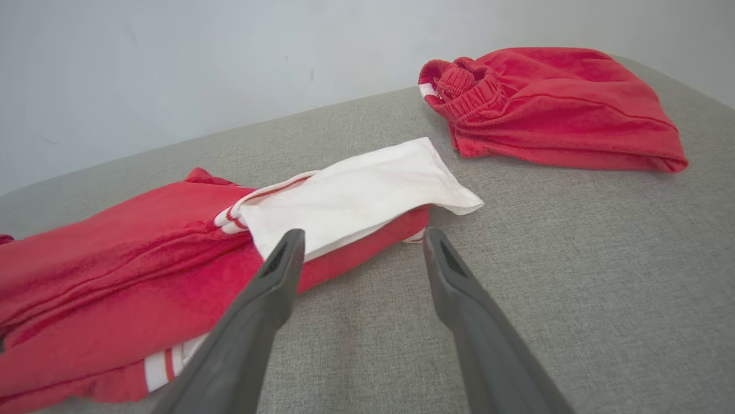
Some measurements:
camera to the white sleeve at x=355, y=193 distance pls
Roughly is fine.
0.17m
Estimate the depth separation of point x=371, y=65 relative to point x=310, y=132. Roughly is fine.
0.18m
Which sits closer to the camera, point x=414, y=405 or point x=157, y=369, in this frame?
Point x=414, y=405
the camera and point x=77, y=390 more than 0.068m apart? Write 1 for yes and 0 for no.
1
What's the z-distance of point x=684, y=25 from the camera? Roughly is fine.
0.47m
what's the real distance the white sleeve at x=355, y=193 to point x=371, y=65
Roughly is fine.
0.41m
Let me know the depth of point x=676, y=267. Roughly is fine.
0.15m
